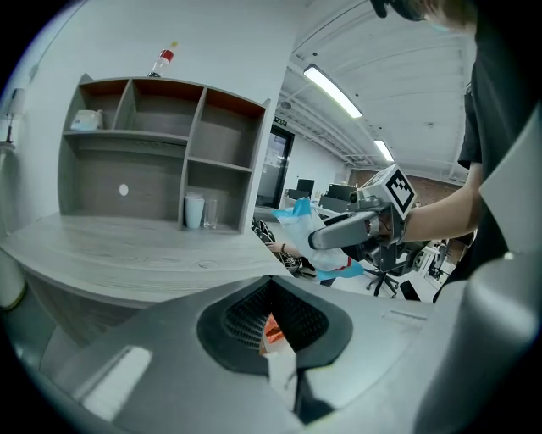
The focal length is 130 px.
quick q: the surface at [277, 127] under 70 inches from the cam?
No
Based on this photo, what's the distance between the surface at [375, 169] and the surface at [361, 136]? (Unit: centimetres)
216.7
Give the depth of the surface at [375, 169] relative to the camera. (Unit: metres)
4.017
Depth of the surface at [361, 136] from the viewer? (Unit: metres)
2.682
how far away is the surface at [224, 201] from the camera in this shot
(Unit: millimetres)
603
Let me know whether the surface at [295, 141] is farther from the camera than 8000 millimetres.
No
